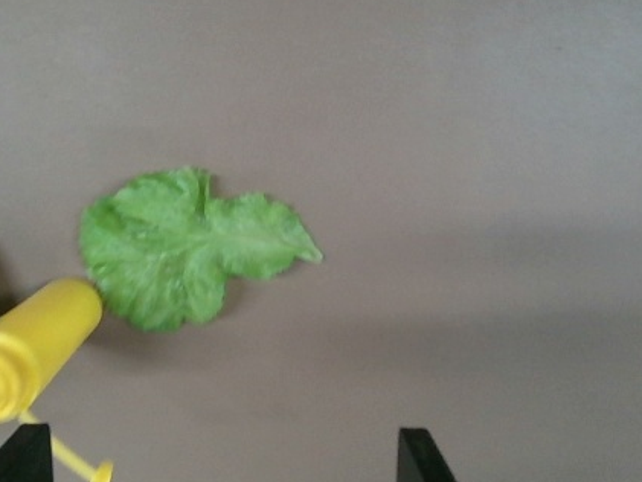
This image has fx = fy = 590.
When handing tools across in bottom-to-top image order, which of the leaf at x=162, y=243 or the yellow squeeze bottle at x=2, y=368 passes over last?
Answer: The leaf.
Reading across the image the way English is read, which one comes earlier, the yellow squeeze bottle at x=2, y=368 or the leaf?
Answer: The yellow squeeze bottle.
From the camera's view, which side of the leaf, left or right, is farther from the gripper?
Answer: Left.
Would lifting the yellow squeeze bottle at x=2, y=368 straight up in the picture leave it on the right side of the image?
Answer: No.
